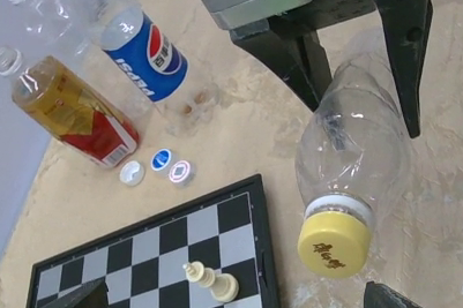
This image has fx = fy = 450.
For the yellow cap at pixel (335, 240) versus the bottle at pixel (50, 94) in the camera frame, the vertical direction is down.
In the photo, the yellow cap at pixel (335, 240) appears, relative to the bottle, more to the right.
